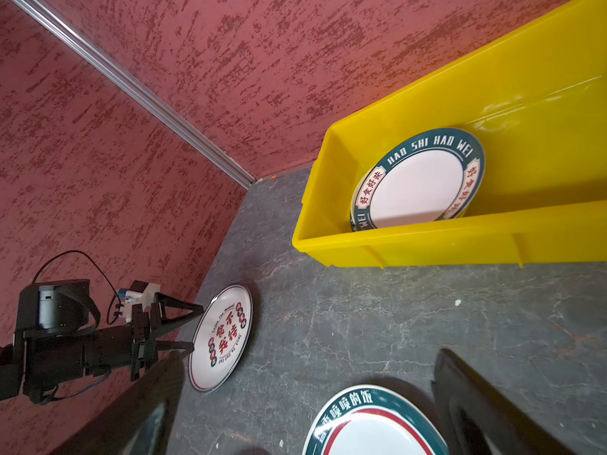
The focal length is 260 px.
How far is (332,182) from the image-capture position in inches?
17.69

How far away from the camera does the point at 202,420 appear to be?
0.471 m

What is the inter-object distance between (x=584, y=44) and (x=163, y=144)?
0.853 metres

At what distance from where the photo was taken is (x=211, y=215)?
0.829 metres

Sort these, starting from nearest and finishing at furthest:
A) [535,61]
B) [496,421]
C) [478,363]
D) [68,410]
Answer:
[496,421] → [478,363] → [535,61] → [68,410]

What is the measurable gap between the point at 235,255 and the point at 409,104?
20.75 inches

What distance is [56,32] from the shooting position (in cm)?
57.9

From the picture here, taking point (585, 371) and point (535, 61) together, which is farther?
point (535, 61)

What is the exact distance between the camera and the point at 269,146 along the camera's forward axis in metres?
0.720

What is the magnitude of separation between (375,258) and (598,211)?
0.671 feet

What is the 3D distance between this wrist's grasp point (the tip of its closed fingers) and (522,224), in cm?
20.2

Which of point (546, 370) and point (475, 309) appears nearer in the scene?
point (546, 370)

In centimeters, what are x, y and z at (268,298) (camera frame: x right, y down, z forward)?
(-7.1, 13.3, 51.6)

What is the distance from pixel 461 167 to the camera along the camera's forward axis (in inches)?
12.15

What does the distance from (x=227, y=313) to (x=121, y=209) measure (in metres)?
0.385

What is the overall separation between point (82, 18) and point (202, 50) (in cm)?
30.3

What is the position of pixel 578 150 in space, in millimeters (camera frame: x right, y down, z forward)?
(298, -78, 272)

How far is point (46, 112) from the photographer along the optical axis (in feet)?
1.878

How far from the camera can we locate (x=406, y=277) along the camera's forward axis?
0.341 meters

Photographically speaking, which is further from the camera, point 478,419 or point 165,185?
point 165,185

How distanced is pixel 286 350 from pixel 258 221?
1.194ft

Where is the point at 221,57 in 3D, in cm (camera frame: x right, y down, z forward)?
(-16.5, -32.1, 50.8)

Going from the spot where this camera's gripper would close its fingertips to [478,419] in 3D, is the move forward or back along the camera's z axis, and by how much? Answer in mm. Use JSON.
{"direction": "back", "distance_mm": 25}

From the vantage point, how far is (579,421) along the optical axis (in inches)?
7.67

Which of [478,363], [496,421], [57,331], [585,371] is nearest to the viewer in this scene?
[496,421]

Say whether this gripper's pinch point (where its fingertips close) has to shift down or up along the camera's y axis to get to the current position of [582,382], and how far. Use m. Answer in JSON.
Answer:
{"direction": "down", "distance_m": 0.065}

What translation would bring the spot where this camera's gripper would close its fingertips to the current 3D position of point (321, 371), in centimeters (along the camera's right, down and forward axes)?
(2.5, 13.7, 26.1)
